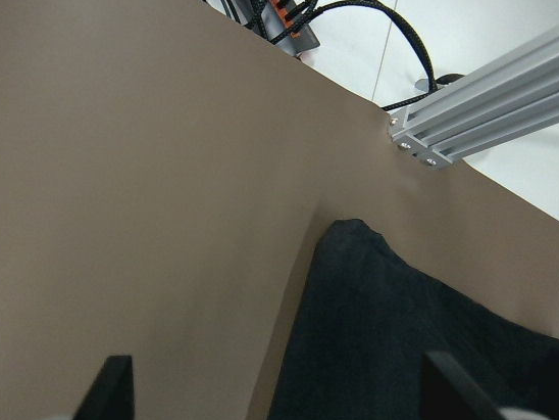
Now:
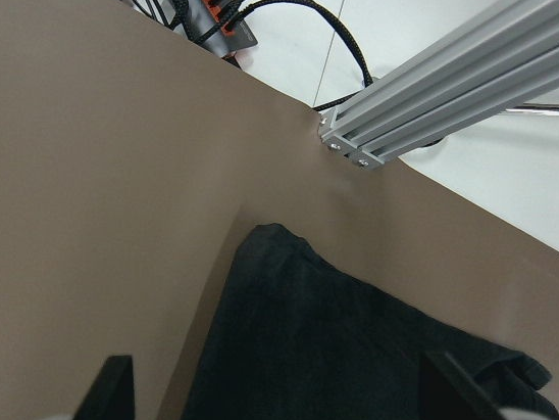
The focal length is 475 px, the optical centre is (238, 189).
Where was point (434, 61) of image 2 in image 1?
[520, 64]
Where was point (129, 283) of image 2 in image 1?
[222, 274]
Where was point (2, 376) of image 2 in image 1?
hidden
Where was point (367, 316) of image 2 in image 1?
[438, 310]
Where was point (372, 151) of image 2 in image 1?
[442, 151]
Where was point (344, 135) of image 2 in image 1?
[415, 135]
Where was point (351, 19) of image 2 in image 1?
hidden
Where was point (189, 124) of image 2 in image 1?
[270, 122]
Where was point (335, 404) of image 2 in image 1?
[412, 394]
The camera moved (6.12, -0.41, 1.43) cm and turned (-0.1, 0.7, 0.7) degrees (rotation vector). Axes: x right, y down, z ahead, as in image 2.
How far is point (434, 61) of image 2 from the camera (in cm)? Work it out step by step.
Same point in image 1: (520, 64)
Lens distortion: small
Without the rotation = (520, 64) rotated by (0.1, -0.7, -0.7) degrees = (511, 61)
Parallax in x = 511 − 434 = 77 px
Pixels from centre = 511 − 238 = 273 px
Depth = (focal length × move right − pixels from centre × move ahead) / parallax = (475 × 6.12 − 273 × 1.43) / 77 = (2907 − 390.39) / 77 = 2516.61 / 77 = 32.7 cm
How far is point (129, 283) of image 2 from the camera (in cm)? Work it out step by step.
Same point in image 1: (222, 274)
Lens distortion: small
Without the rotation = (222, 274) rotated by (0.1, -0.7, -0.7) degrees = (217, 273)
Parallax in x = 217 − 129 = 88 px
Pixels from centre = 217 − 238 = -21 px
Depth = (focal length × move right − pixels from centre × move ahead) / parallax = (475 × 6.12 − (-21) × 1.43) / 88 = (2907 − (-30.03)) / 88 = 2937.03 / 88 = 33.4 cm
